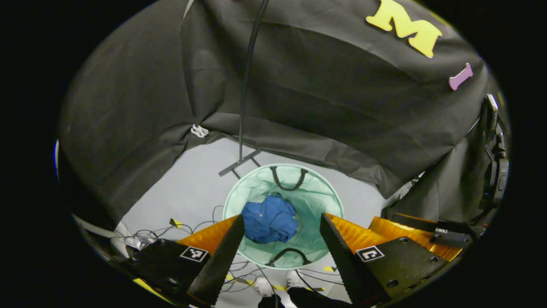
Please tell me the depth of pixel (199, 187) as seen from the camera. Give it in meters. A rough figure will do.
0.82 meters
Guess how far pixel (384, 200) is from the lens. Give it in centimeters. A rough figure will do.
83 centimeters
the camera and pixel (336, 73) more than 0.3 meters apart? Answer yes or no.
yes
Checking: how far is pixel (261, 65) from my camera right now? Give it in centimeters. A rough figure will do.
55 centimeters
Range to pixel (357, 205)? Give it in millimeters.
818 millimeters
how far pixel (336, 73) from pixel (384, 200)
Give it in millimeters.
979 millimeters
